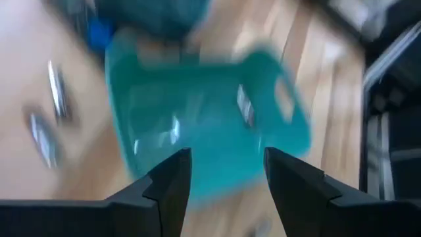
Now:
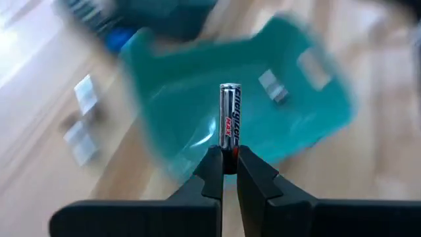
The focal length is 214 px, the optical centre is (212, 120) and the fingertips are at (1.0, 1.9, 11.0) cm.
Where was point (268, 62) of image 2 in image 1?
[243, 82]
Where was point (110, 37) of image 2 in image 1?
[89, 30]
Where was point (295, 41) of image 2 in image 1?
[271, 71]
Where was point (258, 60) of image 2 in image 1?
[234, 79]
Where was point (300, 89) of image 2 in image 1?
[268, 113]
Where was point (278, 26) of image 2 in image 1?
[258, 58]
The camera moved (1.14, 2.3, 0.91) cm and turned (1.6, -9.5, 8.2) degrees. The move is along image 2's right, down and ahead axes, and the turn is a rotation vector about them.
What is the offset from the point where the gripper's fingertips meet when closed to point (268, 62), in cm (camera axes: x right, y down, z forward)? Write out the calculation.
Match in image 1: (243, 82)
Lens distortion: small
Corrected for the turn = (243, 82) rotated by (-1.6, 9.5, -8.2) degrees = (274, 80)
Shift in y = 80 - 62 = 18 px
Pixels from centre = 80 - 120 = -40 px
Depth = (focal length * move down - pixels from centre * move ahead) / shift = (214 * 2.3 - (-40) * 0.91) / 18 = (492.2 - (-36.4)) / 18 = 528.6 / 18 = 29.4 cm
Right of the camera = (x - centre x) * depth / focal length = (268 - 212) * 29.4 / 214 = 7.7 cm
Down from the camera = (y - centre y) * depth / focal length = (62 - 120) * 29.4 / 214 = -8.0 cm
Offset = (right, down, depth) - fingertips = (7.7, -8.0, 29.4) - (1.0, 1.9, 11.0) = (6.7, -9.9, 18.4) cm
Between the fingers? no
